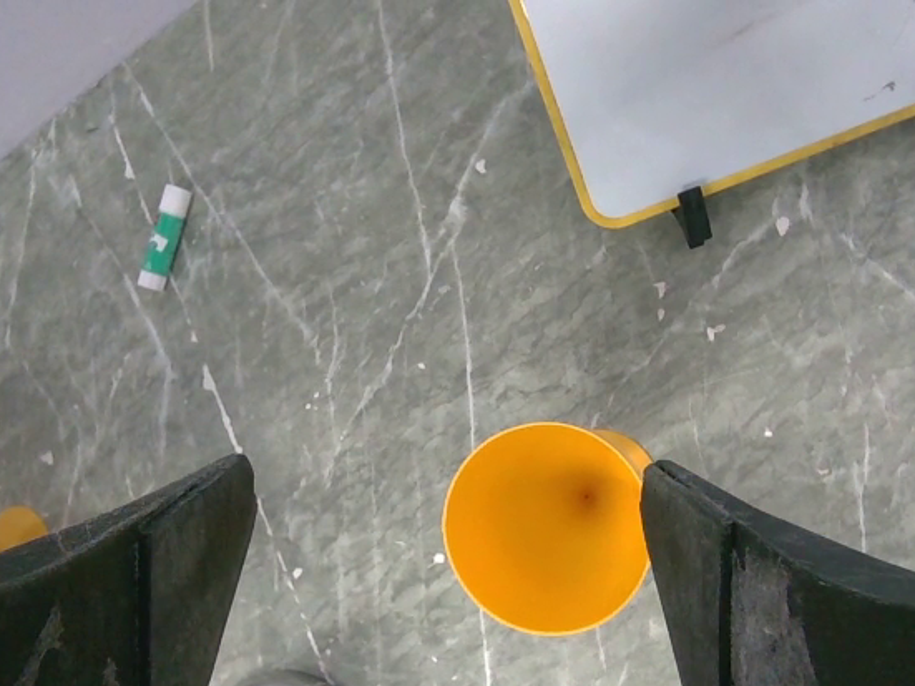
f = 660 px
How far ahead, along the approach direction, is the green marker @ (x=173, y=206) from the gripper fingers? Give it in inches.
Roughly 13.7 in
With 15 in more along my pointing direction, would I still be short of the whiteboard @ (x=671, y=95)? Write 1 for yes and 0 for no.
0
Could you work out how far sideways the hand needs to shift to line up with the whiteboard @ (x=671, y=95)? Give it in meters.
Right: 0.108 m
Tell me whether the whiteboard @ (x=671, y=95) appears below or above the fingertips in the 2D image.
Above
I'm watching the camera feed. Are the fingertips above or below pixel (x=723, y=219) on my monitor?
Below
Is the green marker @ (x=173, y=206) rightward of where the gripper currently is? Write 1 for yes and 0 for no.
0
